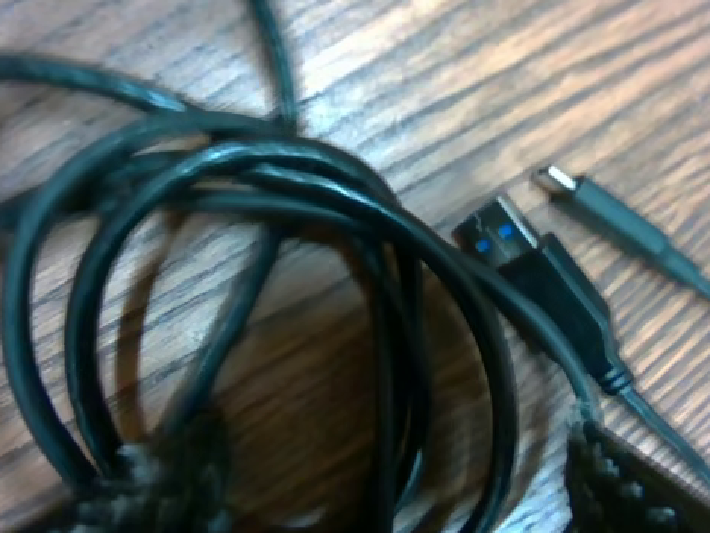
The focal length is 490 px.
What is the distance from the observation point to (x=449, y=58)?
10.3cm

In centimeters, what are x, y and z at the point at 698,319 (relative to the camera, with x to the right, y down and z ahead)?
(7.9, 1.2, 10.6)

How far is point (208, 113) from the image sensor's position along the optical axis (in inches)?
3.83

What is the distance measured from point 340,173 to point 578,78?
2.33 inches

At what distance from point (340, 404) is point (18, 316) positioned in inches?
2.41

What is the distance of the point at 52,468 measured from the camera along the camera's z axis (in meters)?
0.100

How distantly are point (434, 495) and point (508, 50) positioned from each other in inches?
3.81

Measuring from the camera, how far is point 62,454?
96mm

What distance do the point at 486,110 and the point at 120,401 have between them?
95 mm

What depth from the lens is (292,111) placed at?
10.0 centimetres

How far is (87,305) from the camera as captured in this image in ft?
0.308

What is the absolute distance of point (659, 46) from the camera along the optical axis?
0.346ft

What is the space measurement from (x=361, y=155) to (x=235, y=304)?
0.039m

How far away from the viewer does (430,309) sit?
0.102m

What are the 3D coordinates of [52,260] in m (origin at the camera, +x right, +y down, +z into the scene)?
(-0.058, -0.001, 0.100)

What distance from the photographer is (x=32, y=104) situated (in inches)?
3.91

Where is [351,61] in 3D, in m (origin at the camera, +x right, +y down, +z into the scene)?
(-0.001, -0.042, 0.102)
